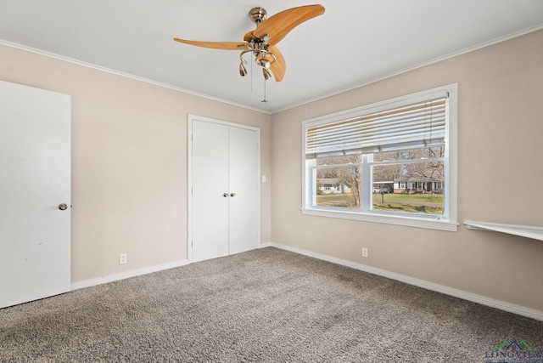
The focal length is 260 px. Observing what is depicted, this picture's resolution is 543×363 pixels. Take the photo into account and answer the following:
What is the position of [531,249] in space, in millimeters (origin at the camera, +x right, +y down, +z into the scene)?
(2233, 583, 2201)

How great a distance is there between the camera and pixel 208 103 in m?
3.89

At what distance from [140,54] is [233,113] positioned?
175 centimetres

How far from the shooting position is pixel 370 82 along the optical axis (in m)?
3.30

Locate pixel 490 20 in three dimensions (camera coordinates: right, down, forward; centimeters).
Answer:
(178, -130, 208)

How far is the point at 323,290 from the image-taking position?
276cm

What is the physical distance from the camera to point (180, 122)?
3.59m

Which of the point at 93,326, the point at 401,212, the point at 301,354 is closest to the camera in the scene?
the point at 301,354

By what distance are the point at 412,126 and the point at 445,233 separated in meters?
1.22

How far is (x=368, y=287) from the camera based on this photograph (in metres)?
2.81

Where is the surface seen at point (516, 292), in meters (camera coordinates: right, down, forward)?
(2.16, 0.98, 2.27)

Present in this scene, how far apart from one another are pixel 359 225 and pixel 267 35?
2.58 meters

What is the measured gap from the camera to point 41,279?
2.50 m

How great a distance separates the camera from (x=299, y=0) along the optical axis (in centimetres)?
185

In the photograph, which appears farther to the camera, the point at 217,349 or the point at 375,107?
the point at 375,107

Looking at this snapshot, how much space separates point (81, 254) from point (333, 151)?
3.38 m

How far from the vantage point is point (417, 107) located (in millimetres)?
2930

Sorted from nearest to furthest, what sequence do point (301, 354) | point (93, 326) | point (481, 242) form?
point (301, 354) → point (93, 326) → point (481, 242)

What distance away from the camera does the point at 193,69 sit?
2955mm

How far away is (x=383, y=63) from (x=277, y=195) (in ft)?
8.60

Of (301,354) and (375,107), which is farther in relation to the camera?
(375,107)

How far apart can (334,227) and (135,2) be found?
3310mm

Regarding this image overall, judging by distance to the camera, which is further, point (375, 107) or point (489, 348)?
point (375, 107)
